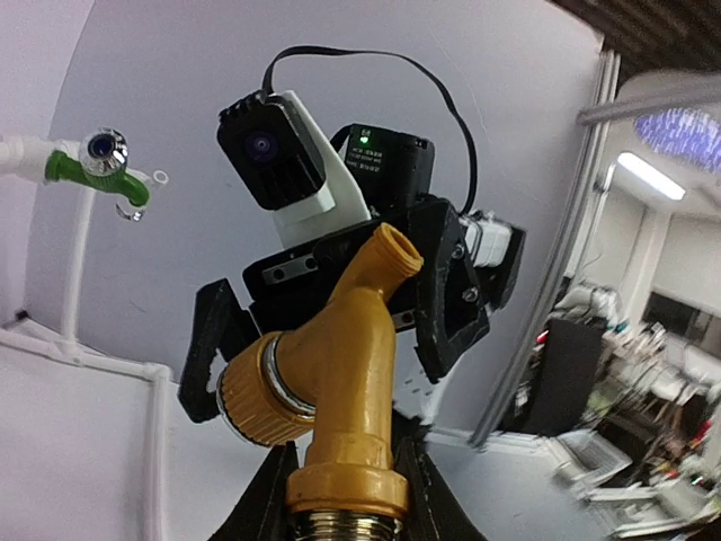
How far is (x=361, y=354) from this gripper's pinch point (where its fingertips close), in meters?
0.029

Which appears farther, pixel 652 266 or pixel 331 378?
pixel 652 266

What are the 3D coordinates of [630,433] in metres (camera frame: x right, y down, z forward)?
(1.248, 0.758, 1.285)

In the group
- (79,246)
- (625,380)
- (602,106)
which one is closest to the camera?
(79,246)

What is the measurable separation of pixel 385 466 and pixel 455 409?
0.758 meters

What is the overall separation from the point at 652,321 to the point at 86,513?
5047 mm

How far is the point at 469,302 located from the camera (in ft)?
0.548

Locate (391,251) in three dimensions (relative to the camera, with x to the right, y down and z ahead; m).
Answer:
(0.012, -0.003, 0.112)

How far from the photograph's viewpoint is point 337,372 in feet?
0.308

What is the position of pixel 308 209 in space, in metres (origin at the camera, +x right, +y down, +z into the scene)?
(-0.021, -0.027, 0.190)

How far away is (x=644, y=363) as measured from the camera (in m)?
2.087

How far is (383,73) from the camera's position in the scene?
2.021 feet

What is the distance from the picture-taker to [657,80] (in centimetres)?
176.3

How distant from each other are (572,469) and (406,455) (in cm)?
88.4

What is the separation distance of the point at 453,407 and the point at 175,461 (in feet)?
1.802

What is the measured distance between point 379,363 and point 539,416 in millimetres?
1427

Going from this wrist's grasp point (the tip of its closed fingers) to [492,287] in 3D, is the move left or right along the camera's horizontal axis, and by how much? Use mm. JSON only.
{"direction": "right", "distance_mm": 196}

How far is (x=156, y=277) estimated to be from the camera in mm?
661

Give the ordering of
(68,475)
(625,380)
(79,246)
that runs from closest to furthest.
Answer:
(68,475) < (79,246) < (625,380)

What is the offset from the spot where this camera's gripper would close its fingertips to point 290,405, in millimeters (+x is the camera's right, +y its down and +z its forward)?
(-20, -6, 23)

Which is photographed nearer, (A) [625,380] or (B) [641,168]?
(A) [625,380]

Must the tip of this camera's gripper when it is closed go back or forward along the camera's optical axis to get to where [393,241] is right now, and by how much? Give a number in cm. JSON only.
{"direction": "forward", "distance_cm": 2.0}

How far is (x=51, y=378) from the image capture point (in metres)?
0.501

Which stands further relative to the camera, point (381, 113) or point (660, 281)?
point (660, 281)

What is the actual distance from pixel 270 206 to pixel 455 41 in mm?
617

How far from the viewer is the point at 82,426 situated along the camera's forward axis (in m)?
0.443

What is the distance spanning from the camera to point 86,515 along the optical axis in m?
0.309
